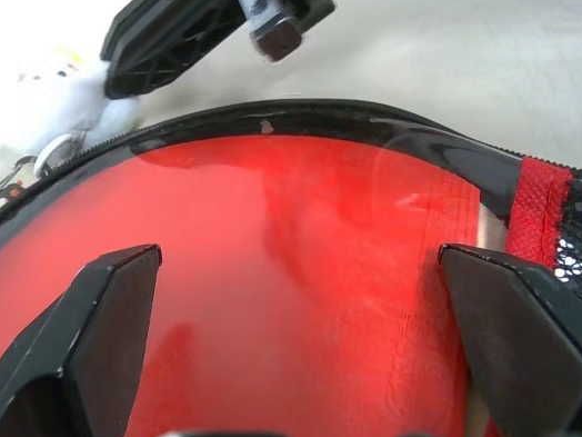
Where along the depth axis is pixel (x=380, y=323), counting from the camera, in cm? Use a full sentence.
Pixel (x=380, y=323) sits 10.2 cm from the camera.
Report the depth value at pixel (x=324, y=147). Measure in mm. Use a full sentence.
Pixel (x=324, y=147) is at a depth of 141 mm.
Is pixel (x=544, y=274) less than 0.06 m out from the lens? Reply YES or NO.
NO.
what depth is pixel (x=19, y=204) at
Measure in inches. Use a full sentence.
In this image, the depth of pixel (x=19, y=204) is roughly 5.9 in.
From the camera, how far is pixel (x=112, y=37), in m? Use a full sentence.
The camera sees pixel (x=112, y=37) at a depth of 0.168 m.
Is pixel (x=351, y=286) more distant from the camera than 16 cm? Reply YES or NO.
NO.
